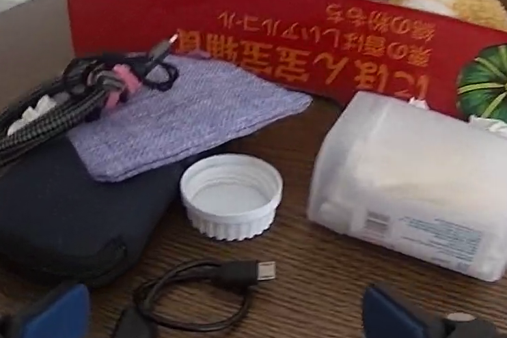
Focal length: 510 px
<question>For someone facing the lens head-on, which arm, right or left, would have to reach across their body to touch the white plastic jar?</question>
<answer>right</answer>
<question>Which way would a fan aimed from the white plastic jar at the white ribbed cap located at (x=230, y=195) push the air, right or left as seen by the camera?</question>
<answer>left</answer>
